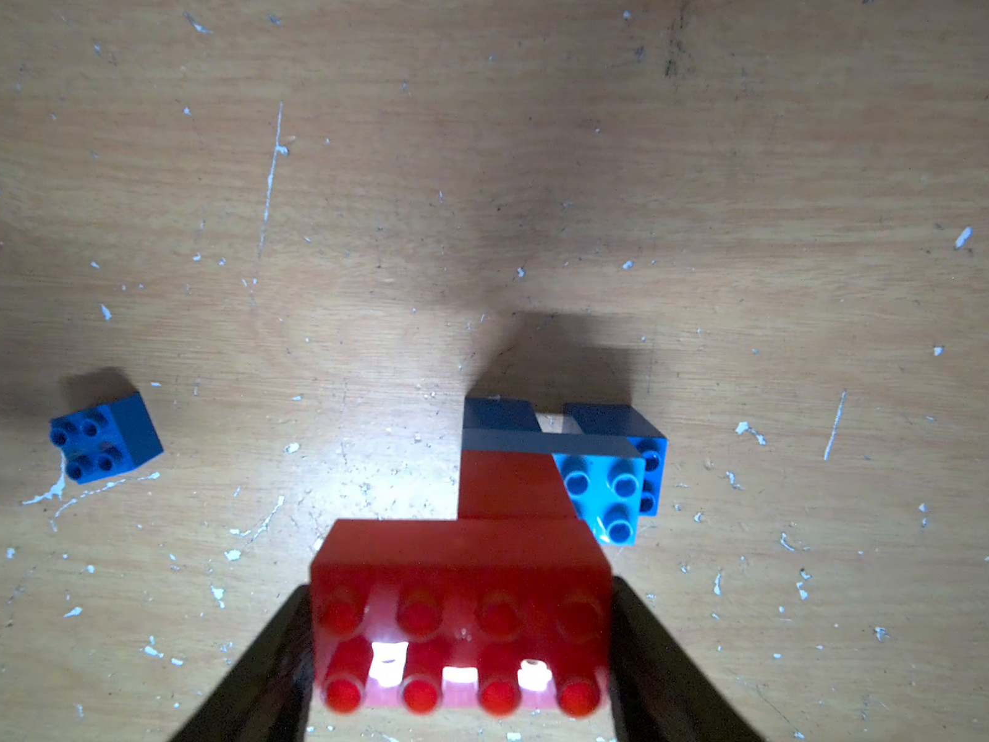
For the fingers to line up with the small dark blue lego brick located at x=107, y=439, the hand should shift 158 mm to the left.
To be level with the small dark blue lego brick located at x=107, y=439, the gripper must still advance 94 mm.
